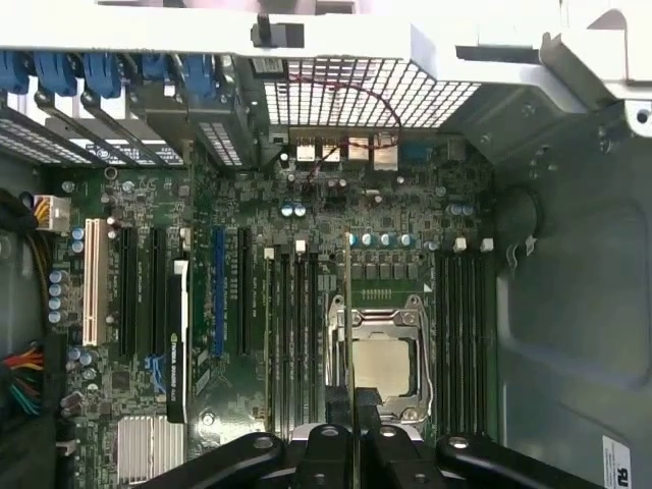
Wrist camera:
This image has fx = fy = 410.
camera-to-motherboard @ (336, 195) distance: 0.297 m
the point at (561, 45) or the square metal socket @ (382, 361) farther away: the square metal socket @ (382, 361)
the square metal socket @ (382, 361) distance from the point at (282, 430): 0.086 m
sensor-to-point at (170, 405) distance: 0.217 m
